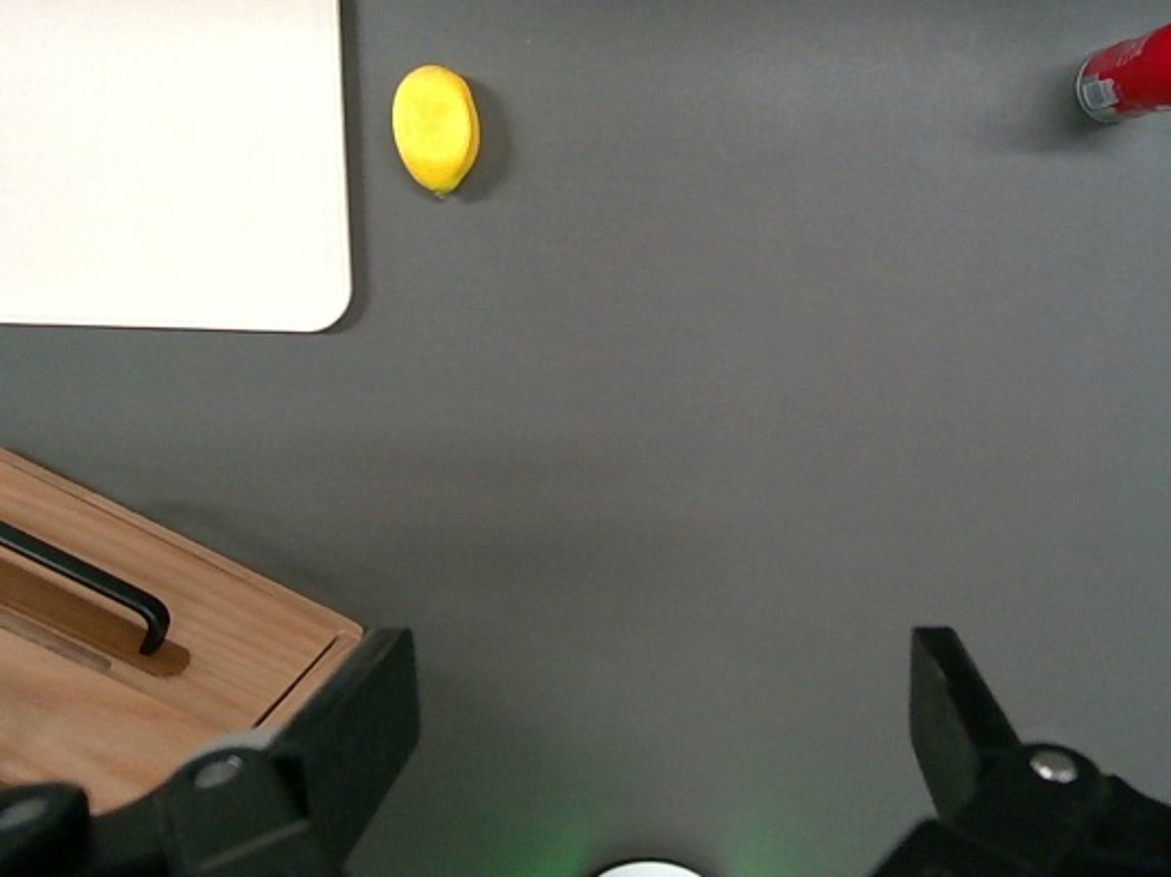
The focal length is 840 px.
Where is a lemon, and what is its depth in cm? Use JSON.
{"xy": [432, 103], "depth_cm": 57.2}
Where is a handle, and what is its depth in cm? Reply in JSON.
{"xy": [147, 605], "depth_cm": 53.5}
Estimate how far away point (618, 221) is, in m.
0.62
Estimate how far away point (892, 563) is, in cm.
67.1
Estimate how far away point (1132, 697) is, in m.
0.69
